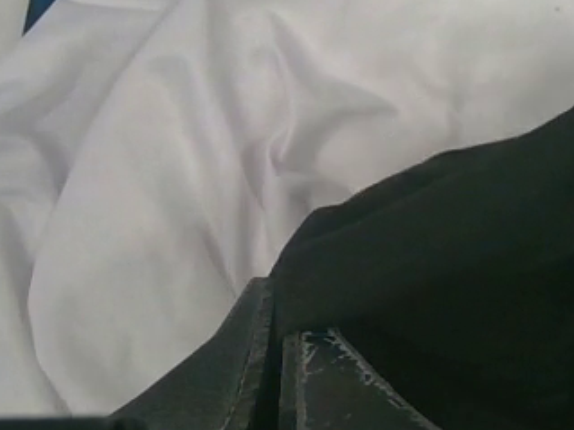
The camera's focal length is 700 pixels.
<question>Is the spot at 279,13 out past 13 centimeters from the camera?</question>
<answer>yes</answer>
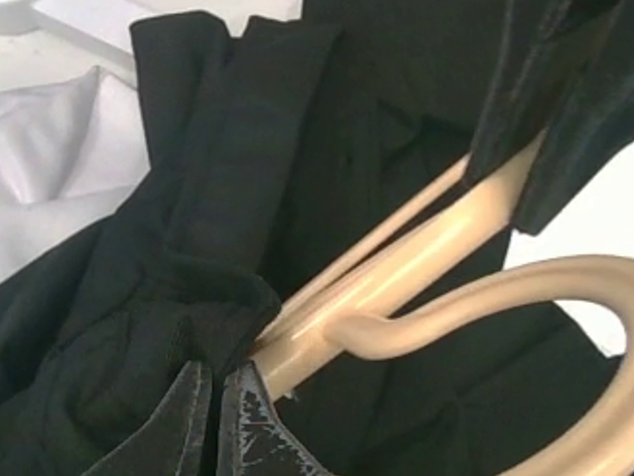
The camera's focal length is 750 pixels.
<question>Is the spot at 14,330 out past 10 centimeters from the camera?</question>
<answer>yes</answer>
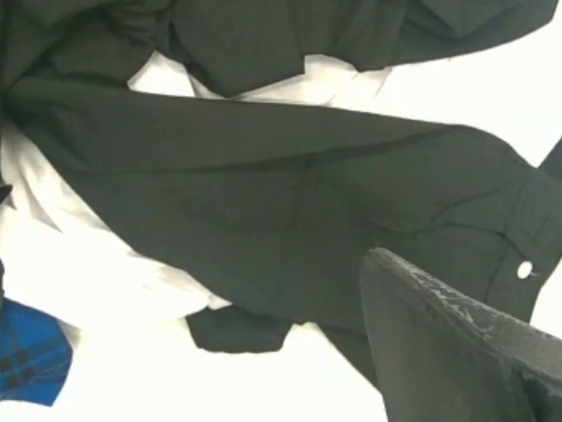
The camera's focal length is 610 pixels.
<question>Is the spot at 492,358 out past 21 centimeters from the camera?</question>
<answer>no</answer>
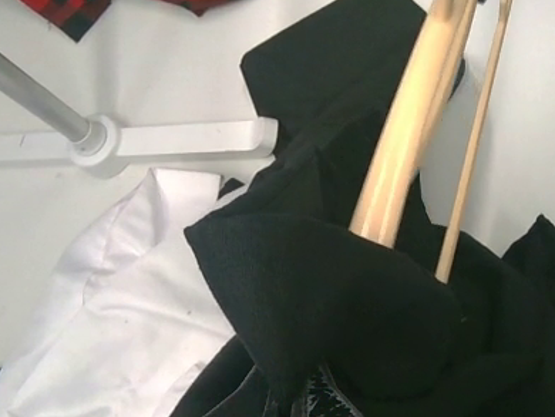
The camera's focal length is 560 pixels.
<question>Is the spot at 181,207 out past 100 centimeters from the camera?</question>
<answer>no</answer>
